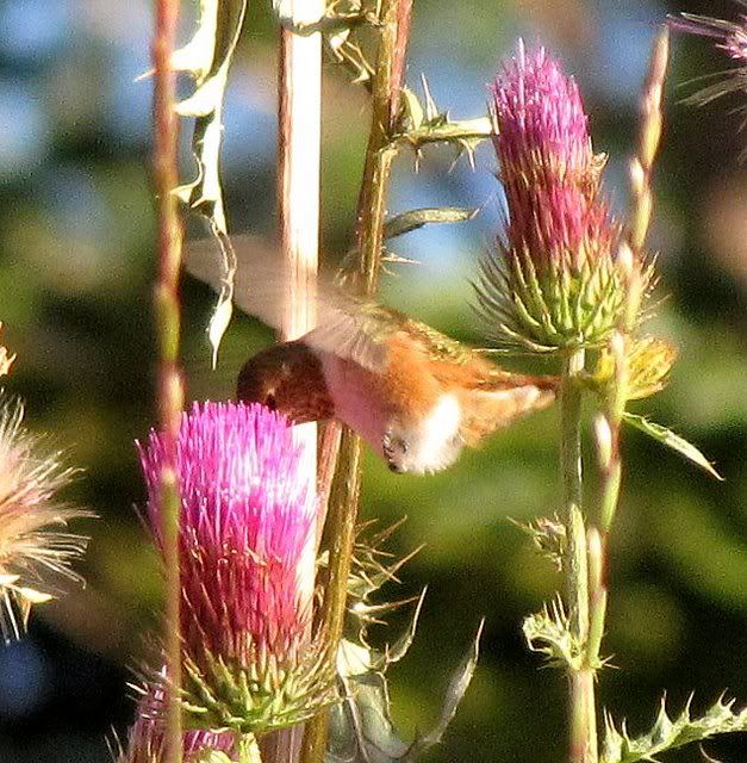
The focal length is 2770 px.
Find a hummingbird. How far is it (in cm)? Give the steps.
Location: (379, 376)
Edges: (186, 261), (540, 408)
Span in pixels = sqrt((540 - 186)^2 + (408 - 261)^2) = 383 px
Real span: about 8.3 cm
Distance from the camera = focal length * real span / span in pixels = 2770 * 8.3 / 383 = 60.0 cm
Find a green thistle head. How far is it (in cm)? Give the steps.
Location: (549, 217)
Edges: (537, 50), (559, 348)
Span in pixels = sqrt((559 - 537)^2 + (348 - 50)^2) = 299 px
Real span: about 5.9 cm
Distance from the camera = focal length * real span / span in pixels = 2770 * 5.9 / 299 = 54.7 cm
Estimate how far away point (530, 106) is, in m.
0.539
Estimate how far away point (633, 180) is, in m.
0.400
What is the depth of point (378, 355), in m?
0.582
